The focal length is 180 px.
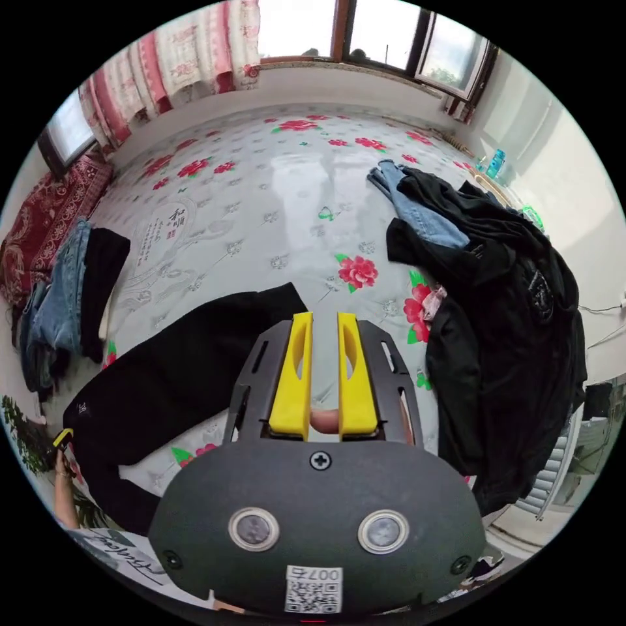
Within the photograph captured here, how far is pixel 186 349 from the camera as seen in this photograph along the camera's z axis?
1.047ft

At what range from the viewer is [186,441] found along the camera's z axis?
10.60 inches

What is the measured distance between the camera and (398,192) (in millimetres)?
454

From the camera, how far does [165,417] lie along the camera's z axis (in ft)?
0.893

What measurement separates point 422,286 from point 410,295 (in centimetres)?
4.9

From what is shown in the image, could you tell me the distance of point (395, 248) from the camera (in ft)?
1.334

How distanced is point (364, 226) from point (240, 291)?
344 millimetres

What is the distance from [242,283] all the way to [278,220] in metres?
0.192

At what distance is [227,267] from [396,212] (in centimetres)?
48.9

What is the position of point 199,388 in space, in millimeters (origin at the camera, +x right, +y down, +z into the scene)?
(-222, 132, 298)

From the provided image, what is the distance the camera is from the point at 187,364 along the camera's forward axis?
309mm

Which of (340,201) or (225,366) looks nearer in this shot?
(225,366)

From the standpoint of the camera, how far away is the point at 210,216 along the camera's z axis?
16.83 inches

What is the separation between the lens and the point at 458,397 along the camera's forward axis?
0.297 m

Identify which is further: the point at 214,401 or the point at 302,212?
the point at 302,212

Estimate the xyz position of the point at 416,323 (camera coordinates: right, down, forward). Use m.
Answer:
(0.220, 0.009, 0.360)

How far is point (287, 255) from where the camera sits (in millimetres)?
393

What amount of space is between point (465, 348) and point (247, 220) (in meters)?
0.623

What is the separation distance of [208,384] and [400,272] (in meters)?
0.475

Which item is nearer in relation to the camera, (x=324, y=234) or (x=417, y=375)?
(x=417, y=375)

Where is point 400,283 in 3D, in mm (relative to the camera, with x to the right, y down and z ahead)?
(197, -83, 386)
